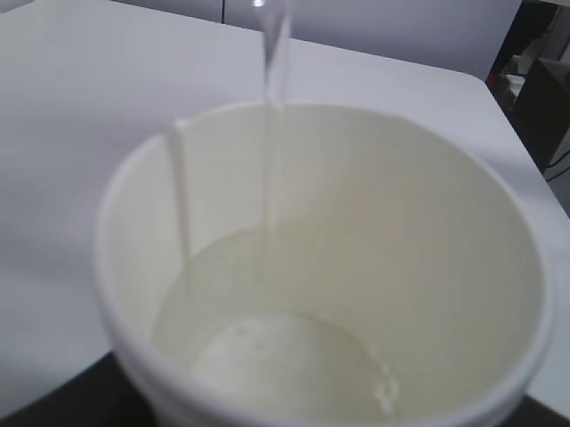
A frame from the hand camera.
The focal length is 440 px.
pixel column 29, row 137-to-pixel column 556, row 147 depth gap (cm)	76.5
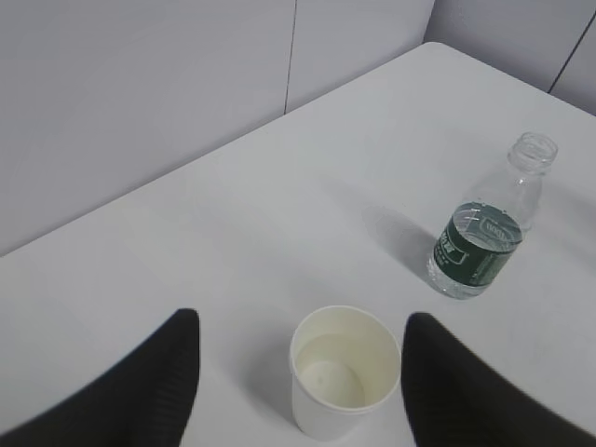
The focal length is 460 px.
the cup at column 345, row 372-to-white tabletop at column 233, row 233 depth gap (cm)	10.4
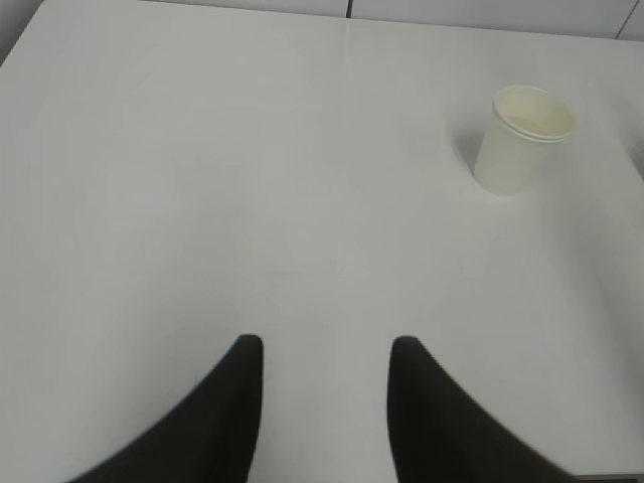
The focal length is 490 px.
pixel column 353, row 350-to-pixel column 396, row 165 depth gap (cm)	13.5
